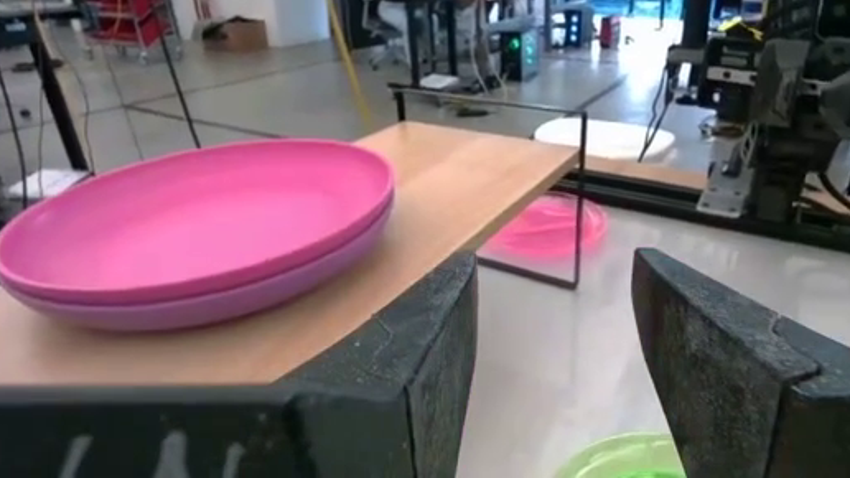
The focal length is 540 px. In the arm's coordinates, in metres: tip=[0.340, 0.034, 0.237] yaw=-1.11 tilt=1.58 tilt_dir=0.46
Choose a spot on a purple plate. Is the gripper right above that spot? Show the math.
Purple plate: pixel (191, 302)
Going straight down, the gripper lands: below the picture
Gap right in the picture: about -0.140 m
Gap up in the picture: about 0.094 m
Picture right, in the arm's axes = (cos(yaw), sin(yaw)) = (cos(-1.11), sin(-1.11)) = (0.445, -0.896)
Picture up, in the arm's axes = (-sin(yaw), cos(yaw)) = (0.896, 0.445)
Move = gap right * picture right + gap up * picture up = -0.140 * (0.445, -0.896) + 0.094 * (0.896, 0.445) = (0.022, 0.167) m
Target = tip + move = (0.340, 0.034) + (0.022, 0.167) = (0.362, 0.201) m
Distance to move = sqrt(0.022^2 + 0.167^2) = 0.168 m
Lined up (within 0.02 m)? 0.168 >= 0.02, so no
